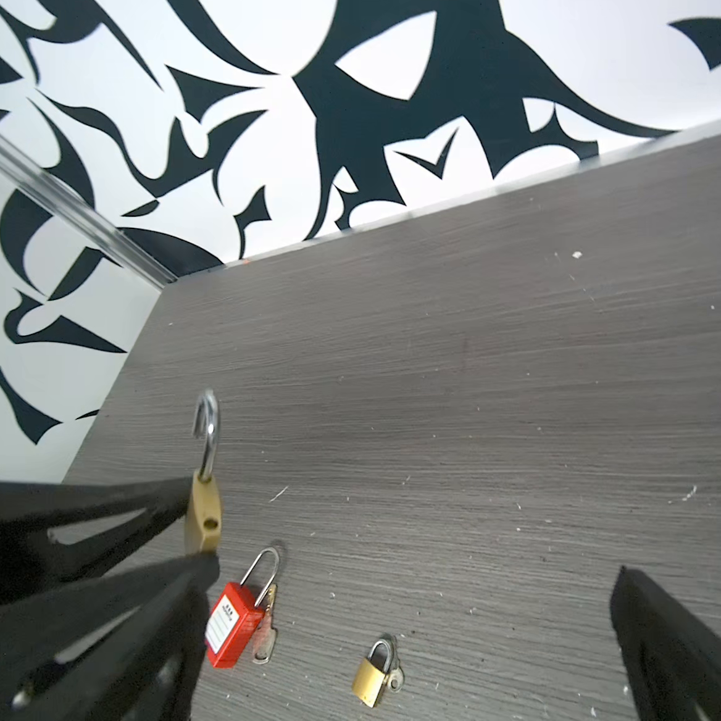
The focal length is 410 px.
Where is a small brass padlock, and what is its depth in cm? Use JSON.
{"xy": [372, 678], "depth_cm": 28.4}
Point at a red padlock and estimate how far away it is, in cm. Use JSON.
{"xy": [236, 616], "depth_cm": 34.1}
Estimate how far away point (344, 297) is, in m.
0.52
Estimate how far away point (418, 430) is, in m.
0.38
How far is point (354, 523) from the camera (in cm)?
35.8
